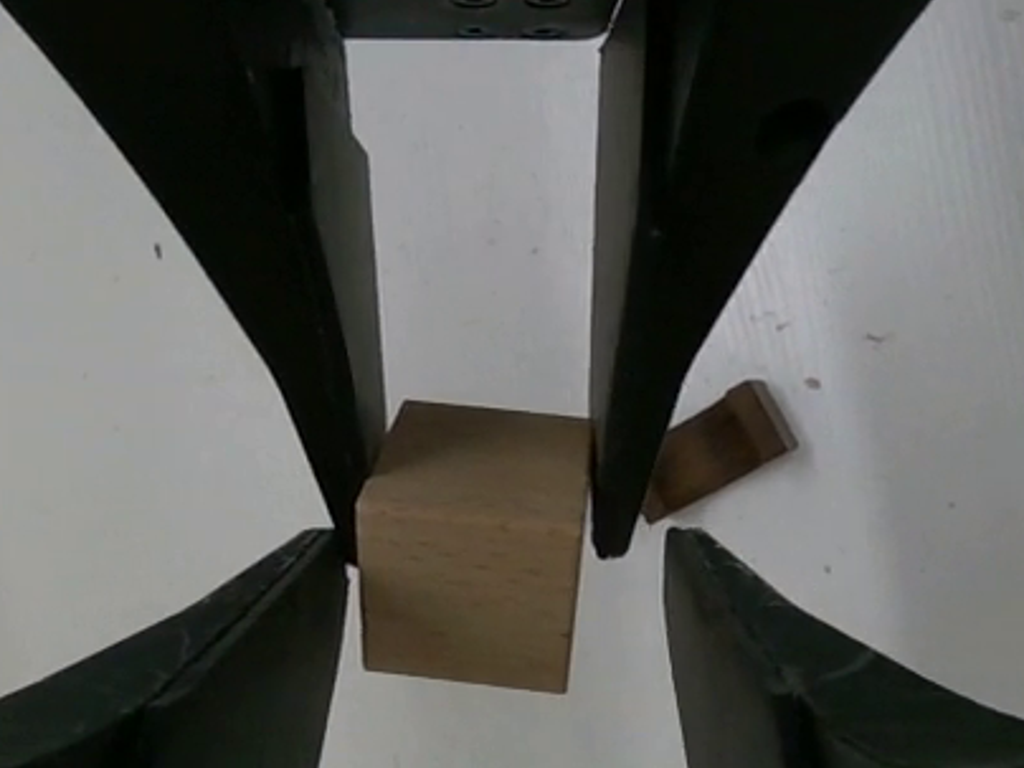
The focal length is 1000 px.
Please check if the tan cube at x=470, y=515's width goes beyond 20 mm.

yes

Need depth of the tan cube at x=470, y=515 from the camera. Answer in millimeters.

131 mm

